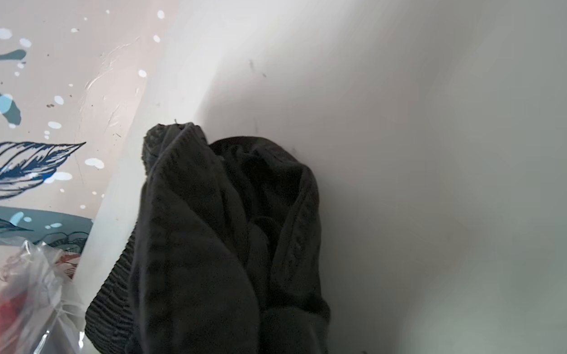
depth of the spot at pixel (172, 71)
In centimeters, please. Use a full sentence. The camera is separated from the spot at pixel (172, 71) by 35.0 centimeters.
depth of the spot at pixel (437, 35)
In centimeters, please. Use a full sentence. The spot at pixel (437, 35) appears at a camera distance of 14.8 centimeters.
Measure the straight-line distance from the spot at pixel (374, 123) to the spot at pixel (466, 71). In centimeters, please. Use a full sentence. The vector from the spot at pixel (374, 123) to the spot at pixel (466, 71) has a length of 4.4 centimeters.
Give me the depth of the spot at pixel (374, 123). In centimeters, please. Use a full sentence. The estimated depth of the spot at pixel (374, 123) from the camera is 16.4 centimeters.
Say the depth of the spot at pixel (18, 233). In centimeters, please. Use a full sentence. Seen from the camera, the spot at pixel (18, 233) lies at a depth of 49.2 centimeters.
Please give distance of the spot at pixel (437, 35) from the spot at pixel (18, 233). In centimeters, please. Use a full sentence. The Euclidean distance from the spot at pixel (437, 35) to the spot at pixel (18, 233) measures 64.5 centimeters.
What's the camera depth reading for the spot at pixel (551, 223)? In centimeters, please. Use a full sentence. Along the camera's viewing axis, the spot at pixel (551, 223) is 11.3 centimeters out.
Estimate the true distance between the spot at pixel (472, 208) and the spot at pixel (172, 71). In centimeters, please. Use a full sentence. distance from the spot at pixel (472, 208) to the spot at pixel (172, 71) is roughly 32.7 centimeters
